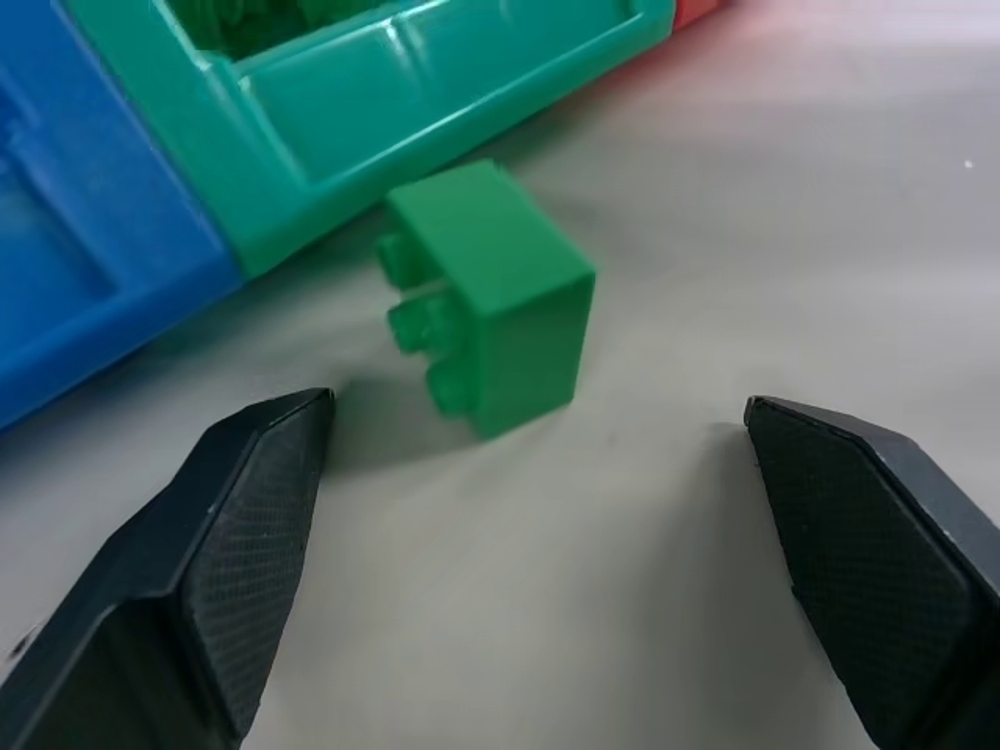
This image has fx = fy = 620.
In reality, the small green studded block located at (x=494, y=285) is 3.1 centimetres wide.
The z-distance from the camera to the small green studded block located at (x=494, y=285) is 8.2 centimetres.
